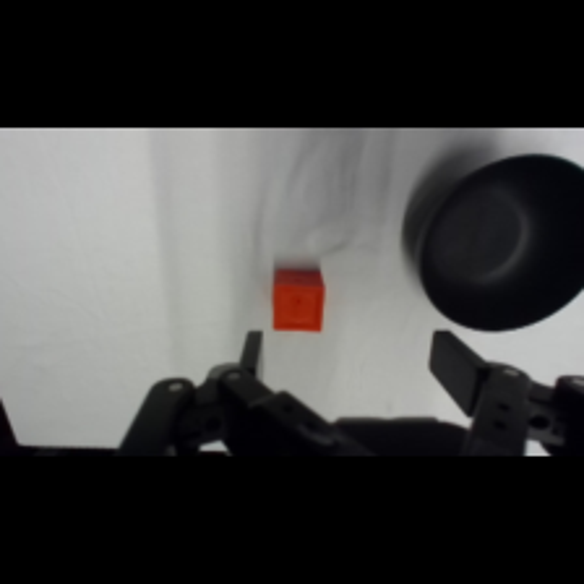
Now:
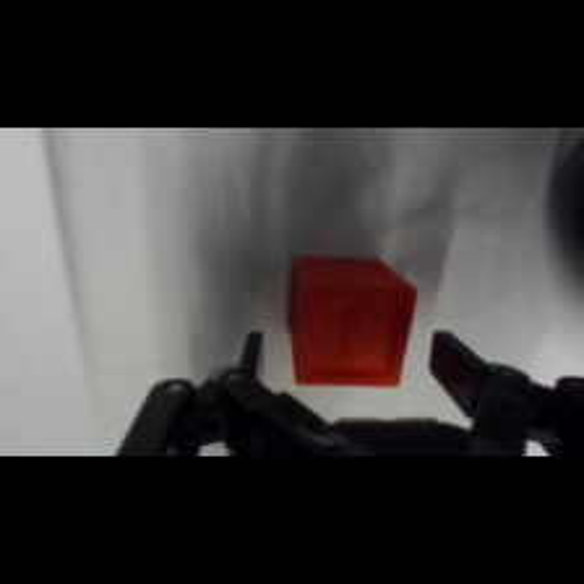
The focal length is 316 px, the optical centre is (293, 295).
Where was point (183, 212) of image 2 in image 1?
[224, 249]
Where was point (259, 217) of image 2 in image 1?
[259, 251]
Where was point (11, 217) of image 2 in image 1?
[146, 252]
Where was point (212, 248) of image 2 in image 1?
[237, 265]
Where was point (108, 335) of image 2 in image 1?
[186, 307]
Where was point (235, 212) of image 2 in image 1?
[248, 248]
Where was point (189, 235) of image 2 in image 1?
[226, 259]
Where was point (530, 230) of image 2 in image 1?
[395, 256]
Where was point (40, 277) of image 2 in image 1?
[156, 279]
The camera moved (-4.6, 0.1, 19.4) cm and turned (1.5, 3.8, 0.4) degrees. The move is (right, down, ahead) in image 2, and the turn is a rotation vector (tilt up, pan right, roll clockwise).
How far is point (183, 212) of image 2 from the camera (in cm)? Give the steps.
Match in image 1: (224, 249)
Lens distortion: small
Without the rotation = (224, 249) rotated by (-1.5, -3.8, -0.4) degrees = (202, 257)
Shift in y = 257 - 212 = 45 px
Pixels from centre = 257 - 295 = -38 px
Depth = (focal length * move down - pixels from centre * move ahead) / shift = (316 * 0.1 - (-38) * 19.4) / 45 = (31.6 - (-737.2)) / 45 = 768.8 / 45 = 17.1 cm
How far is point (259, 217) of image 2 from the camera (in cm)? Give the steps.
Match in image 1: (259, 251)
Lens distortion: small
Without the rotation = (259, 251) rotated by (-1.5, -3.8, -0.4) degrees = (237, 259)
Shift in y = 259 - 217 = 42 px
Pixels from centre = 259 - 295 = -36 px
Depth = (focal length * move down - pixels from centre * move ahead) / shift = (316 * 0.1 - (-36) * 19.4) / 42 = (31.6 - (-698.4)) / 42 = 730 / 42 = 17.4 cm
